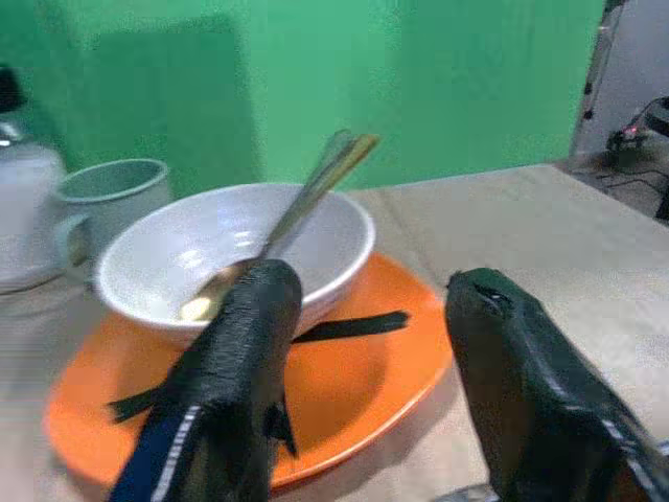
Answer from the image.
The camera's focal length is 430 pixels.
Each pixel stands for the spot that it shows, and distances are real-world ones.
Question: Please determine how far apart point <60, 255> and point <368, 459> are.
Answer: 9.8 inches

Question: distance from camera to point <60, 255>?
Answer: 11.8 inches

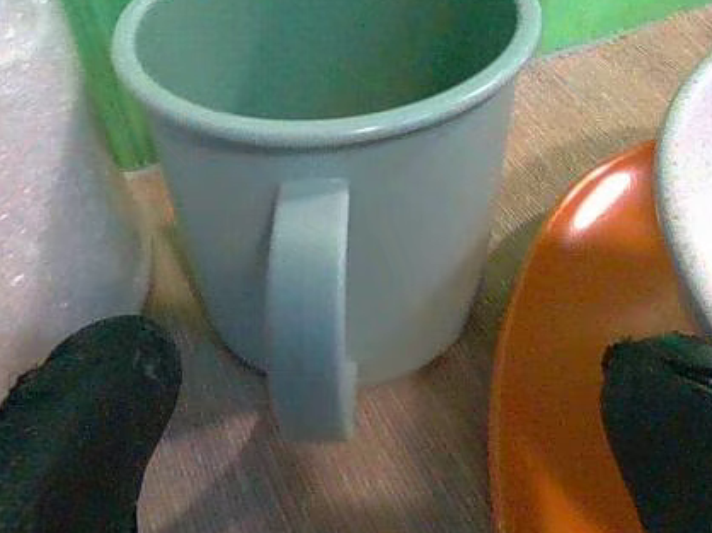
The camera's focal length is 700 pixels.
Question: Please determine how far apart point <246, 184> and point <298, 63> are.
Answer: 2.4 inches

Question: distance from camera to point <246, 184>?
Answer: 4.9 inches

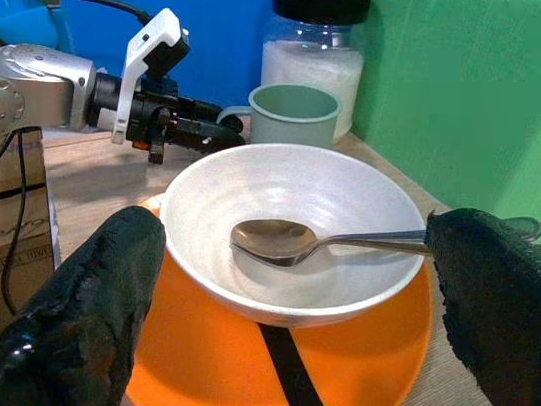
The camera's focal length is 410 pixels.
Question: Please determine how far apart point <317, 356> and point <280, 314> are.
Answer: 3.1 inches

Question: distance from camera to point <476, 202>?
Answer: 14.5 inches

